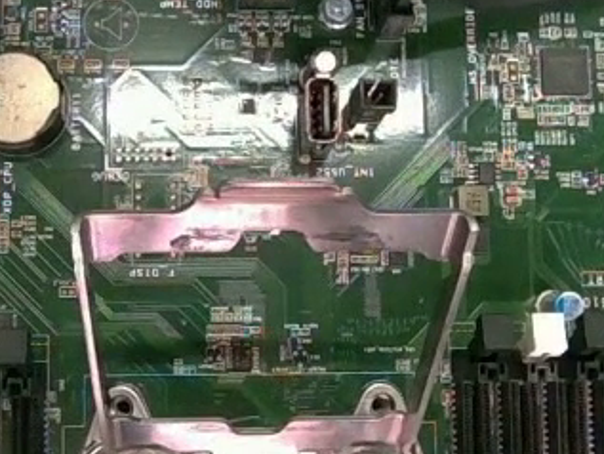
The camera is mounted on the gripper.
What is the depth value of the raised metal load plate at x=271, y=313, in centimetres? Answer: 16.4 centimetres
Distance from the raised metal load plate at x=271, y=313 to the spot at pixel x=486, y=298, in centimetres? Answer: 4.8 centimetres
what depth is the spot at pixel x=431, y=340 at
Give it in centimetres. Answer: 16.7 centimetres
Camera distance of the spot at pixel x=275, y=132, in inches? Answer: 6.7 inches
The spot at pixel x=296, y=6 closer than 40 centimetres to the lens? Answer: Yes
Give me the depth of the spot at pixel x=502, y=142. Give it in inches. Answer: 7.0 inches
